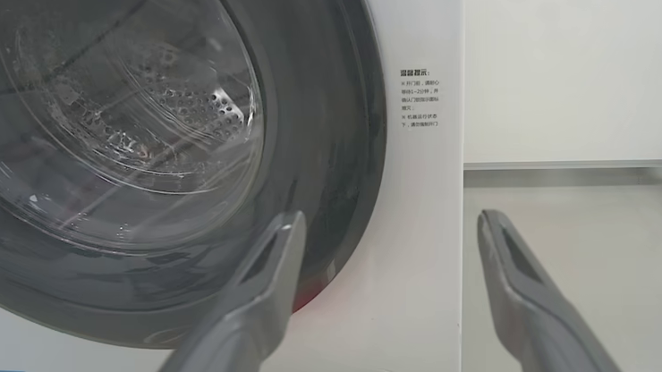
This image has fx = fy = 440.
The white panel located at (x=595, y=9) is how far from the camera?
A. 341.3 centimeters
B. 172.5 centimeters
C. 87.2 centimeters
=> C
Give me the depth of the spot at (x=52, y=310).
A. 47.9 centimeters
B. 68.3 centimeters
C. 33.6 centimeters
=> A
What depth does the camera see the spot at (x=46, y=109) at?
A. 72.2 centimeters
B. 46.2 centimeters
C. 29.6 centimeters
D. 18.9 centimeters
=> B
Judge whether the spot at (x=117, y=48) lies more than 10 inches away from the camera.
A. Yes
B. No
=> A
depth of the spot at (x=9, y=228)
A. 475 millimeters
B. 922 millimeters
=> A
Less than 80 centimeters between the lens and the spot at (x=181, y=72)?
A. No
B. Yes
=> B
